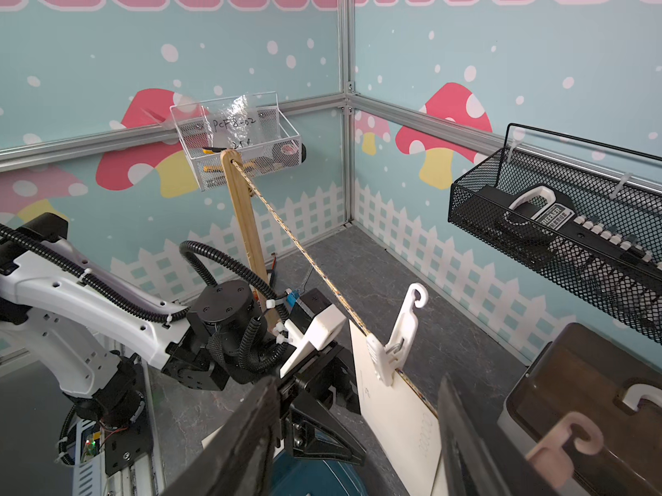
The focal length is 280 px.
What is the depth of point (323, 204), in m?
1.032
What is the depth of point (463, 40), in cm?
56.2
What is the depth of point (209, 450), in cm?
6.8
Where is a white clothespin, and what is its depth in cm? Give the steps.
Position in the image: (390, 357)
Opposite edges: (376, 372), (415, 283)
Size in the image = √((415 − 376)² + (372 − 283)²) = 97 px
True size ≈ 6.5 cm
Depth = focal length × true size / size in the image = 280 × 6.5 / 97 = 18.8 cm
